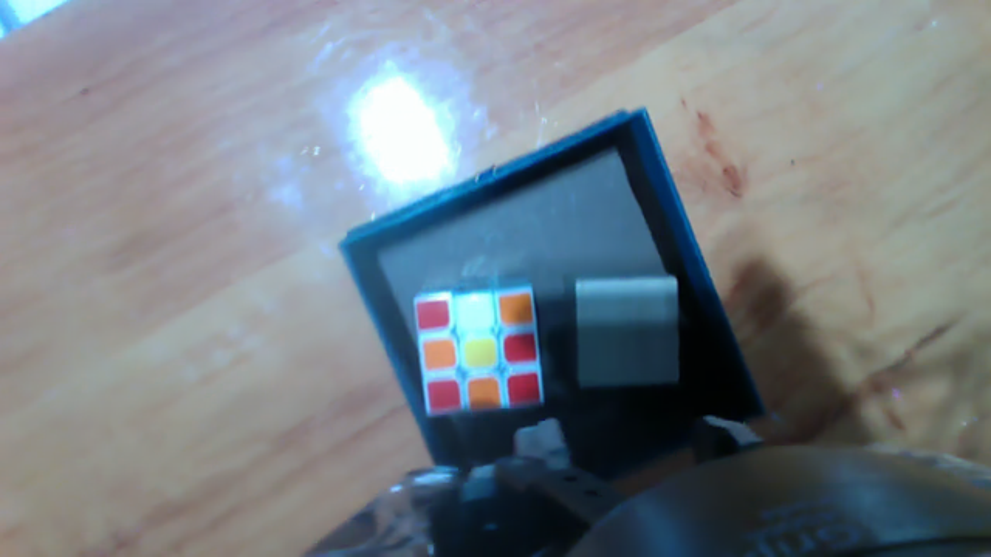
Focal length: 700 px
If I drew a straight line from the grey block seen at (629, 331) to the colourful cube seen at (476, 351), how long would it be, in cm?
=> 7.3 centimetres
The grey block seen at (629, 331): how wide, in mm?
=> 48 millimetres
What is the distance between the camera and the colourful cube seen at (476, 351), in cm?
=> 32.2 centimetres
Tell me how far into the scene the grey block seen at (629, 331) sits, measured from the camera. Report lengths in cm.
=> 33.2 centimetres
